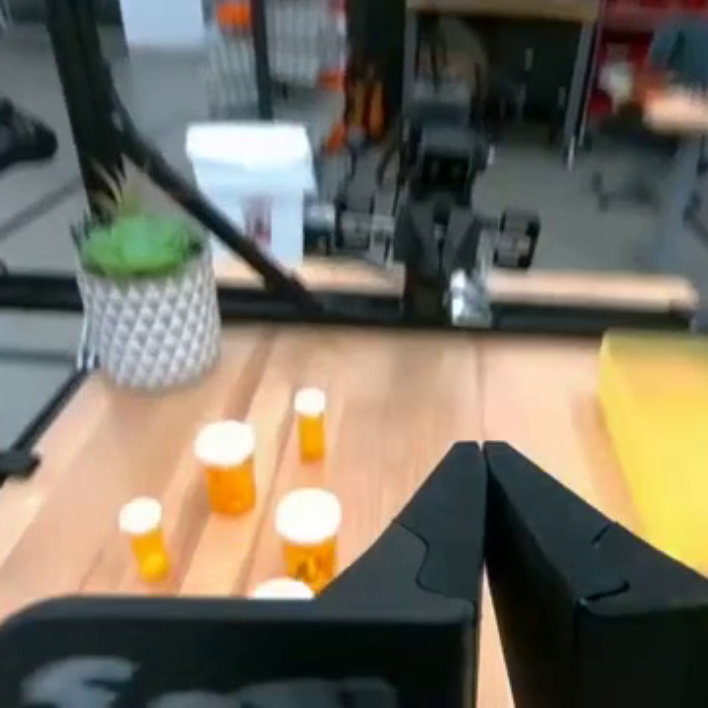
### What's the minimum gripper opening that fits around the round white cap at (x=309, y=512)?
~4.5 centimetres

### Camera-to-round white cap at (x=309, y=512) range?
~44.5 centimetres

